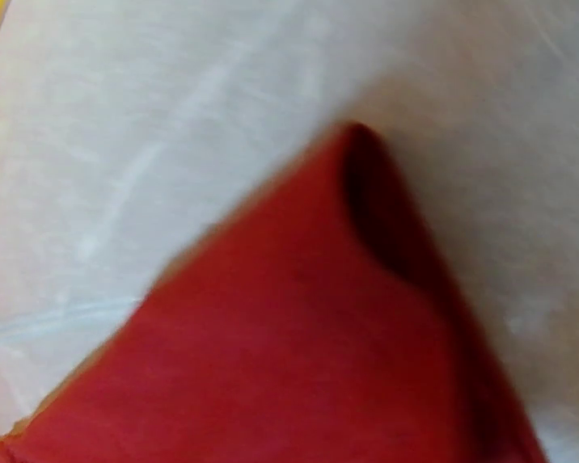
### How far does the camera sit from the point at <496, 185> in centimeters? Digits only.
10.3

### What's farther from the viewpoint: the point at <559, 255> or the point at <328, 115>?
point at <328, 115>

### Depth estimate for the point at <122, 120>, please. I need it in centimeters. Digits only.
20.2

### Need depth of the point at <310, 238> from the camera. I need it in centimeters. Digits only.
13.0

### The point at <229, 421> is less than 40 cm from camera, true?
Yes

